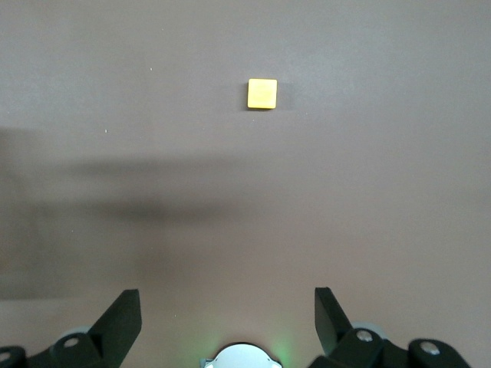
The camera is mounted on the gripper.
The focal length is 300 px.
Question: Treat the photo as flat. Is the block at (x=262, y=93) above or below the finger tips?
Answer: Above.

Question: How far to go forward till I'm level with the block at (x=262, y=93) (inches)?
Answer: 15.6 inches.

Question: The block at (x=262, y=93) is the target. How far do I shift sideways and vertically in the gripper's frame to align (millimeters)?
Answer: Right: 42 millimeters and up: 182 millimeters.

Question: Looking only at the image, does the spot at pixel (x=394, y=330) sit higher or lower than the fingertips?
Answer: Lower.

